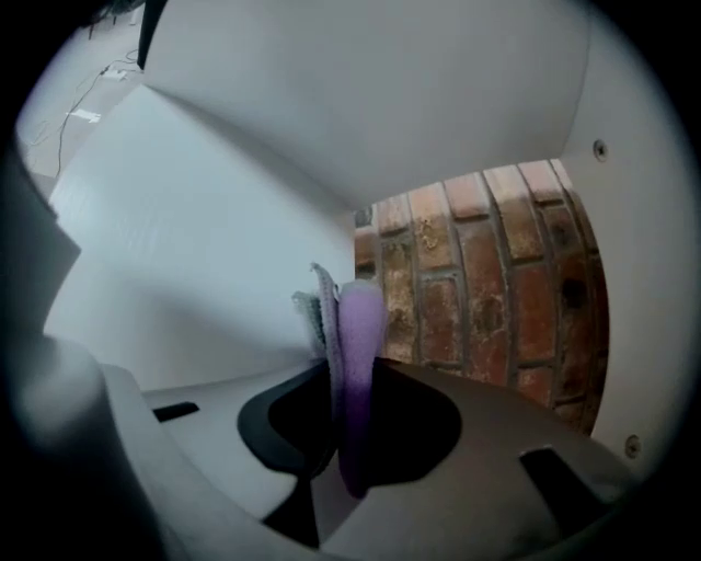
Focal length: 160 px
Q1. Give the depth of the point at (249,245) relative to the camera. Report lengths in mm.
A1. Approximately 91 mm.

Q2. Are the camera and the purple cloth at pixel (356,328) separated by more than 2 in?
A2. Yes.

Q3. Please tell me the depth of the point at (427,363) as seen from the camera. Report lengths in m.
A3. Approximately 0.196 m.

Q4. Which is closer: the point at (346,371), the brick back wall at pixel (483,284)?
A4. The point at (346,371).

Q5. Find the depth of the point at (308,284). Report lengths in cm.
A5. Approximately 13.3 cm.

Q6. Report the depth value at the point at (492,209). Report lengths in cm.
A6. Approximately 17.0 cm.

